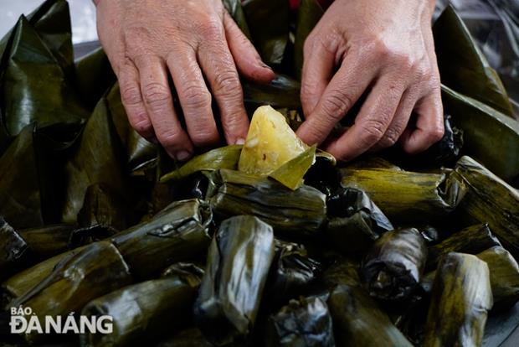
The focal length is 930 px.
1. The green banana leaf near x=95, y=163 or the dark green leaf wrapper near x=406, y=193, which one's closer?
dark green leaf wrapper
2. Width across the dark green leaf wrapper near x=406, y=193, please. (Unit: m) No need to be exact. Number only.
0.04
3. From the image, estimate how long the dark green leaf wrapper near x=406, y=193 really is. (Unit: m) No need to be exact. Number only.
0.09
